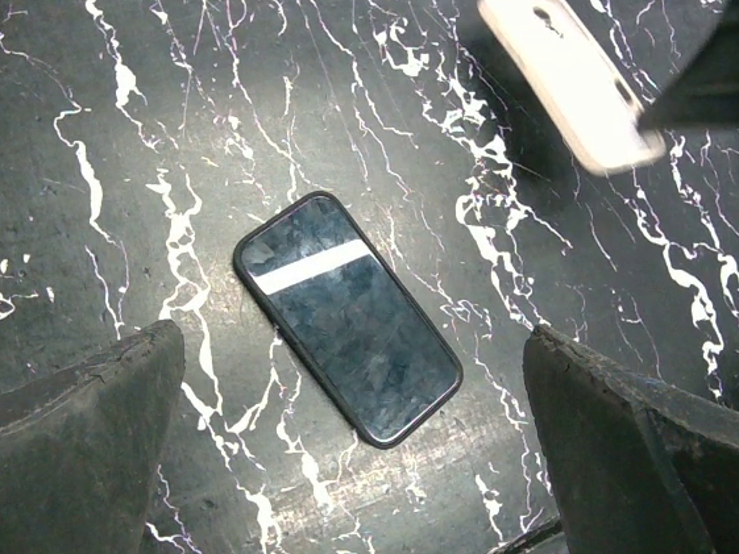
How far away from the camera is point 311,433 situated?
33.2 centimetres

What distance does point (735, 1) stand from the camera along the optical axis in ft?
1.007

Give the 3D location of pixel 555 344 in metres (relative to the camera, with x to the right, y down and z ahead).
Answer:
(0.042, 0.015, 0.128)

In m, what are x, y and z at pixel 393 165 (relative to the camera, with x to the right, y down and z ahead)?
(0.016, -0.075, 0.380)

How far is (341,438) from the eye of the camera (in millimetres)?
337

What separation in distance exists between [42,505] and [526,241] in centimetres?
35.6

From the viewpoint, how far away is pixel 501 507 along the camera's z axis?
356mm

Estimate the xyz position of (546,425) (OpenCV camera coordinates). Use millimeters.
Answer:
(41, 34, 133)

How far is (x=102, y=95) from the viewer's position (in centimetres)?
33.6

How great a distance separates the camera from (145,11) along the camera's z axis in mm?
354

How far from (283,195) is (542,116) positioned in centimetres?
20.5

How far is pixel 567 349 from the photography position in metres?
0.122

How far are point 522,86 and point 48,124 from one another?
12.62 inches

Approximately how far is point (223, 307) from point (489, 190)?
0.197 metres

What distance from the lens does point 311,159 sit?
0.365m

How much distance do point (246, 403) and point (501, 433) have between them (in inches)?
6.34

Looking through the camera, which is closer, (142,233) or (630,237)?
(142,233)

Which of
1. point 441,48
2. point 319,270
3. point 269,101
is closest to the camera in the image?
point 319,270

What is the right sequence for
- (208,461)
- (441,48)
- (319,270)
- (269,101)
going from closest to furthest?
(208,461)
(319,270)
(269,101)
(441,48)

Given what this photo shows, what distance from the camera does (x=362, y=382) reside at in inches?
13.22

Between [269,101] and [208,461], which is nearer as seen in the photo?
[208,461]

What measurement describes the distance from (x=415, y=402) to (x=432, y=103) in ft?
0.672

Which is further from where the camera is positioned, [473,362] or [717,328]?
[717,328]
